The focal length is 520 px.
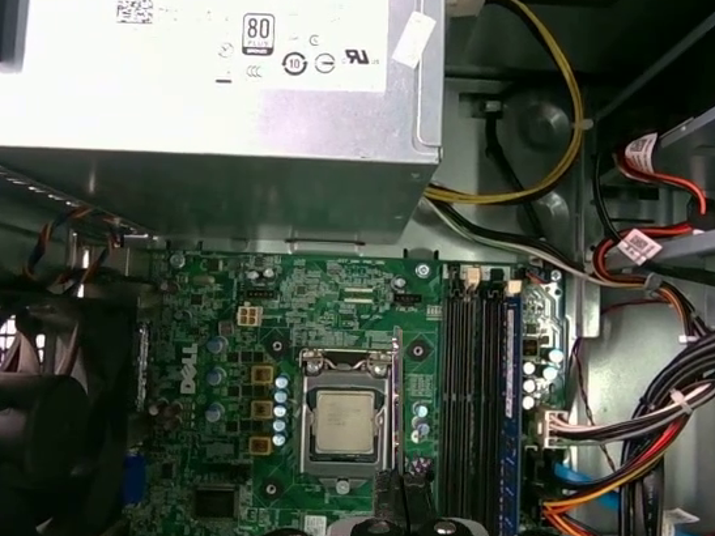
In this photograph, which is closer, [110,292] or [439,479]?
[110,292]

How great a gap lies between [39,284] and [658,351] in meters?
0.313

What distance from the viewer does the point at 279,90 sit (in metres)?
0.143

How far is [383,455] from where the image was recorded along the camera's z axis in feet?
0.872

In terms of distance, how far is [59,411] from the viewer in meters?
0.175

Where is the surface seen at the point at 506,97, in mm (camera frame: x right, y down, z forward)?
(86, -98, 300)

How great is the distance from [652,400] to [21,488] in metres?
0.250

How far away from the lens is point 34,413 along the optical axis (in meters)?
0.162

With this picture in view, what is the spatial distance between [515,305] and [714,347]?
8.7 centimetres

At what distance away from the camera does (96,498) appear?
0.202 m

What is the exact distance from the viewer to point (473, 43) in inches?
10.44

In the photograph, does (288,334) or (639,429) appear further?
(288,334)

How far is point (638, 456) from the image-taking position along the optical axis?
0.222 m

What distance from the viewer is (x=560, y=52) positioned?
0.755 feet

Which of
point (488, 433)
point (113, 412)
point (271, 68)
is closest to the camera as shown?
point (271, 68)

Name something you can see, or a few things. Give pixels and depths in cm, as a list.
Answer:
- board (345, 296): 27.9 cm
- black fan (20, 454): 15.8 cm
- silver power supply (215, 75): 14.3 cm
- blue strip (510, 377): 25.3 cm
- silver processor (345, 422): 26.6 cm

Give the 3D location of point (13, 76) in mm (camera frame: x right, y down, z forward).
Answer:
(-93, -52, 143)

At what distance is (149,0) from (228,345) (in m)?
0.175
